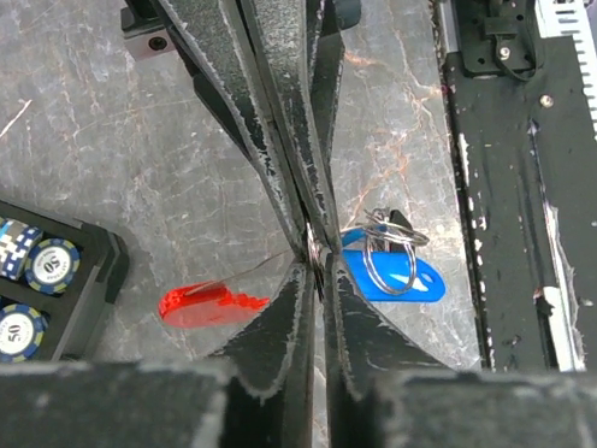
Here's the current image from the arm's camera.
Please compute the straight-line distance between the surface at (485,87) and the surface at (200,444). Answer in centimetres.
45.7
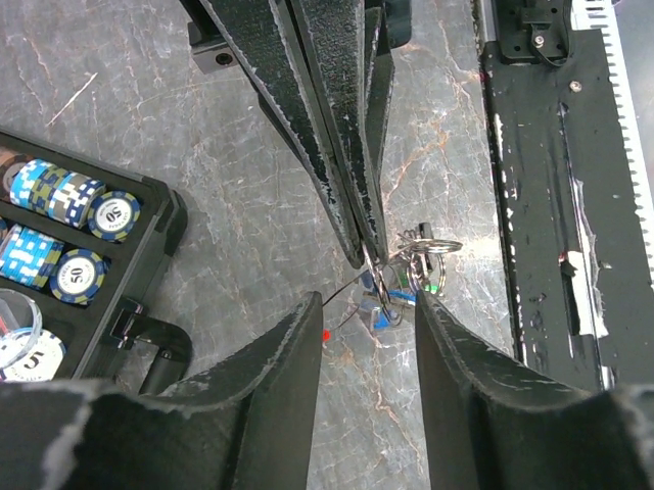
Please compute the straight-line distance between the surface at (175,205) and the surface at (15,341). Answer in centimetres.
14.1
